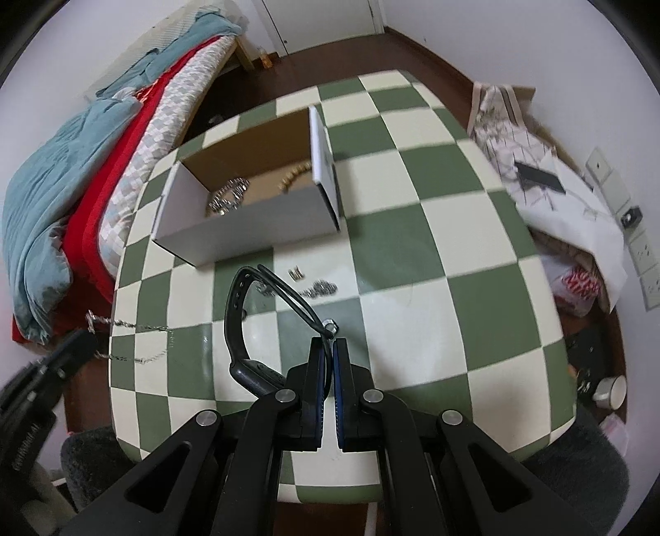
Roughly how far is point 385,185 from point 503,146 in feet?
1.70

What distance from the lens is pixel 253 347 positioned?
0.21 metres

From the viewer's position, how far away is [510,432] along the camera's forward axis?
0.440 ft

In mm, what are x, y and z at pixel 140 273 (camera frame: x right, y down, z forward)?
(-274, -10, 297)

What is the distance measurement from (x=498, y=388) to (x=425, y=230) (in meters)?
0.15

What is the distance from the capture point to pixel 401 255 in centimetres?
20.9

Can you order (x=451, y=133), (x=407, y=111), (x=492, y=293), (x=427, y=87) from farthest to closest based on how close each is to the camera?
1. (x=427, y=87)
2. (x=407, y=111)
3. (x=451, y=133)
4. (x=492, y=293)

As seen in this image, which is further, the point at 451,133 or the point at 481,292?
the point at 451,133

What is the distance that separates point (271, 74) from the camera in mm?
1345

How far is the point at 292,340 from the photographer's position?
20.8cm

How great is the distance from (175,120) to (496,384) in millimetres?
896

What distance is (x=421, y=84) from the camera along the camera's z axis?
11.45 inches

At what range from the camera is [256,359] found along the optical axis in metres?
0.21

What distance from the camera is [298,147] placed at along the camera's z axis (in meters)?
0.26

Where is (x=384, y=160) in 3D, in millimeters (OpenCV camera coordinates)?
(61, -129, 249)

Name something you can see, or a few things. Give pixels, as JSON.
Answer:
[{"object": "chain", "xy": [136, 327]}, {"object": "black watch", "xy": [237, 320]}]

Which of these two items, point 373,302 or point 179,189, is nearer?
point 373,302

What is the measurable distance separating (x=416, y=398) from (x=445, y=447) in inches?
4.90
